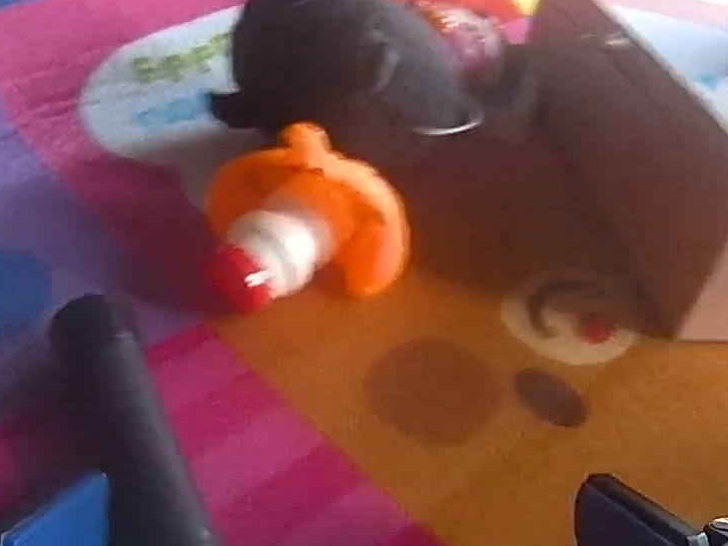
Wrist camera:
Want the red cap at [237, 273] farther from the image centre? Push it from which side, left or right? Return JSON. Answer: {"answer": "right"}
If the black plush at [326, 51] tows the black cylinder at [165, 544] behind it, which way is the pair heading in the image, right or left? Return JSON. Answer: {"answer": "right"}
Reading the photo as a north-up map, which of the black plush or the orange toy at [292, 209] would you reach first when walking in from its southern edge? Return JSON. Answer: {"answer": "the orange toy"}
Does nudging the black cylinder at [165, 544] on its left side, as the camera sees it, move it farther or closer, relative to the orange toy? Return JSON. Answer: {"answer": "closer"}
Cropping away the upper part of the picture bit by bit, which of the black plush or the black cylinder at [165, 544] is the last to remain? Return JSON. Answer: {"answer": "the black cylinder"}
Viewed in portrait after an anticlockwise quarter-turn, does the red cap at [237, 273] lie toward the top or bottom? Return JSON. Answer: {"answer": "bottom"}
